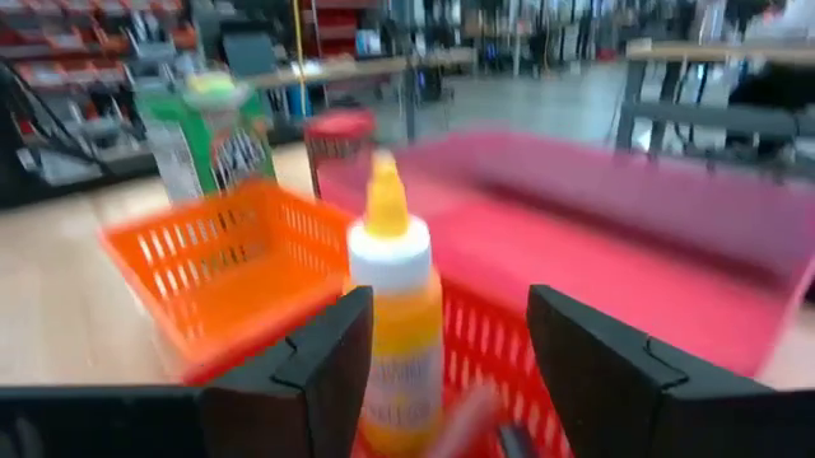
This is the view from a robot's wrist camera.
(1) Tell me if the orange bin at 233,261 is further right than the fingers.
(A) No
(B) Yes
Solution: (A)
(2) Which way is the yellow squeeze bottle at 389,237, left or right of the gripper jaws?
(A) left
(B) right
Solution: (A)
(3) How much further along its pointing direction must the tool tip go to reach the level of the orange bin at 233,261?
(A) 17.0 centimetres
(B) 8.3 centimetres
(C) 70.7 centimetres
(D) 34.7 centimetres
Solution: (A)
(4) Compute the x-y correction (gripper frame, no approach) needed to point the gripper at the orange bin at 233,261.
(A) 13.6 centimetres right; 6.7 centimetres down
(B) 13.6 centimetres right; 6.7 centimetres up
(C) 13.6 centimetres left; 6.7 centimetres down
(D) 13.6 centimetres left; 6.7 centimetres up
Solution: (C)
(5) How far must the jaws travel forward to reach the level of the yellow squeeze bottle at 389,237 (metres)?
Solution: 0.021 metres
